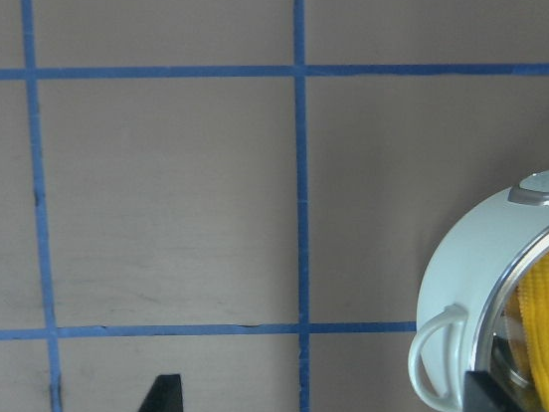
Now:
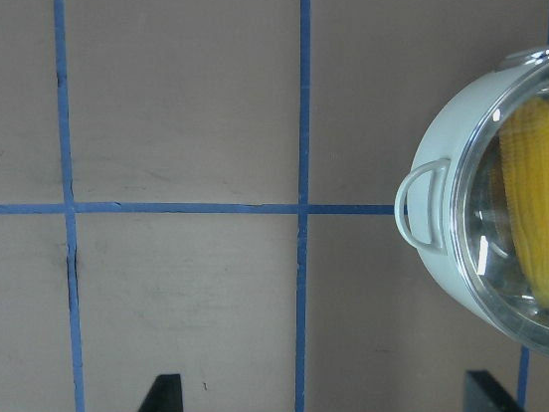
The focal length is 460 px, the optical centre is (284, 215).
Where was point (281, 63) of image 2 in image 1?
[277, 176]
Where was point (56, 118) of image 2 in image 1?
[34, 239]
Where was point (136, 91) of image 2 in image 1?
[121, 209]
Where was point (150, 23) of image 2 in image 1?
[135, 138]
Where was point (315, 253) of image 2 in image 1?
[318, 374]
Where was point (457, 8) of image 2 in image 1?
[465, 116]
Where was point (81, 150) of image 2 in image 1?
[62, 272]
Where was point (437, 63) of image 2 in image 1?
[443, 173]
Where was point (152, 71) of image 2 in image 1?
[138, 187]
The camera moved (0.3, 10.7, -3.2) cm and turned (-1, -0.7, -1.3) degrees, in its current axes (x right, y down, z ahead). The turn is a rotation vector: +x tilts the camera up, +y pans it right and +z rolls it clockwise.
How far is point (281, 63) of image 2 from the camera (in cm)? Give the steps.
In image 1: (277, 176)
Lens distortion: small
With the camera's turn undone = (277, 176) rotated by (1, 0.7, 1.3) degrees = (284, 168)
Parallax in y = 168 − 63 = 105 px
Pixels from centre = 168 − 215 = -47 px
Depth = (focal length × move down − pixels from centre × move ahead) / parallax = (460 × 10.7 − (-47) × (-3.2)) / 105 = (4922 − 150.4) / 105 = 4771.6 / 105 = 45.4 cm
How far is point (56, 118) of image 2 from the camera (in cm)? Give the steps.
In image 1: (34, 239)
Lens distortion: small
With the camera's turn undone = (34, 239) rotated by (1, 0.7, 1.3) degrees = (41, 225)
Parallax in y = 225 − 118 = 107 px
Pixels from centre = 225 − 215 = 10 px
Depth = (focal length × move down − pixels from centre × move ahead) / parallax = (460 × 10.7 − 10 × (-3.2)) / 107 = (4922 − (-32)) / 107 = 4954 / 107 = 46.3 cm
